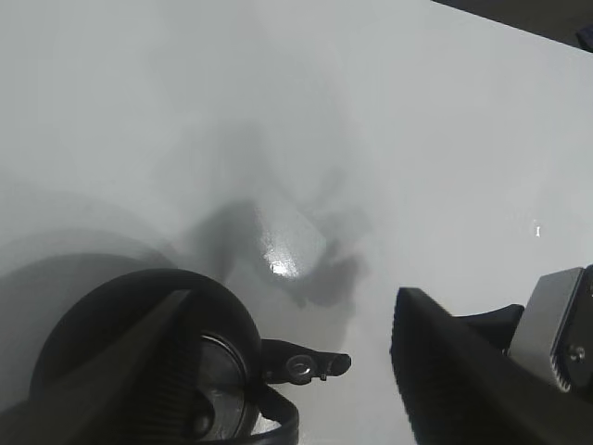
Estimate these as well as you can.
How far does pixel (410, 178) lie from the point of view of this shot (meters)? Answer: ~0.473 meters
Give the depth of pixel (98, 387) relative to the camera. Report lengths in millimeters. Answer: ~73 millimeters
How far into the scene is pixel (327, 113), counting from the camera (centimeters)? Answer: ~42.1 centimeters
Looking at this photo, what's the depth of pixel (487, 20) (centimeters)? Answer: ~56.2 centimeters
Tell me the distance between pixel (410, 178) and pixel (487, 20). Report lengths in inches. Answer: ~9.6 inches
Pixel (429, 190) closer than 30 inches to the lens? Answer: yes
